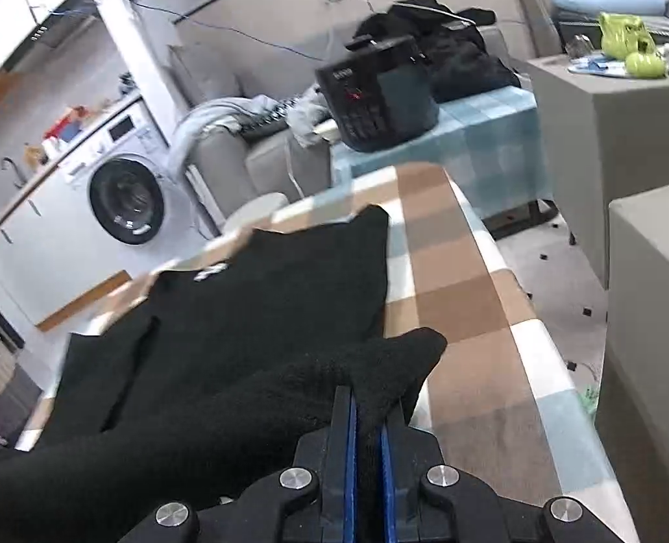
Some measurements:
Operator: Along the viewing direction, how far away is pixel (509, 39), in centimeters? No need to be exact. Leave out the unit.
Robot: 227
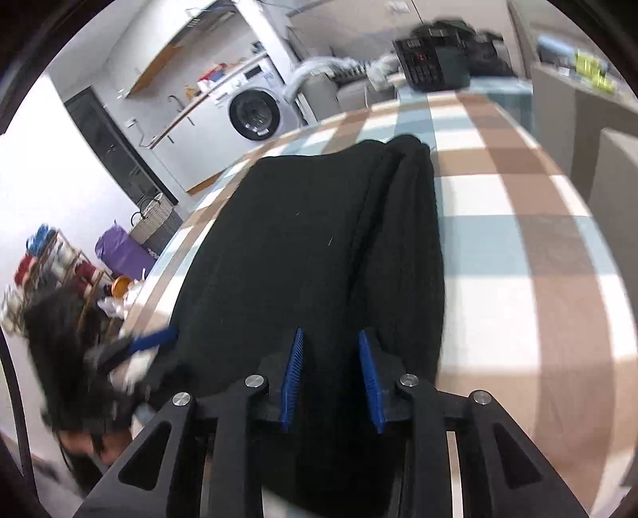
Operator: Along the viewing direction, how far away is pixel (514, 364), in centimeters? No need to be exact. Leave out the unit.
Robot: 11
